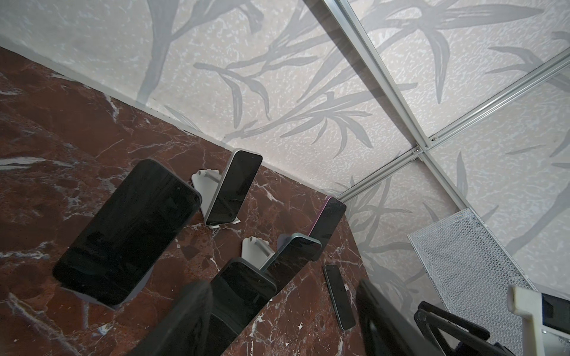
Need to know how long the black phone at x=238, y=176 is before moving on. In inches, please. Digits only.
5.8
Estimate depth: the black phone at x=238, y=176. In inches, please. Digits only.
14.0
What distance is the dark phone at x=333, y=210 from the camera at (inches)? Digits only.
17.9
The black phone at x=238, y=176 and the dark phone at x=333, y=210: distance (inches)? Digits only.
9.0
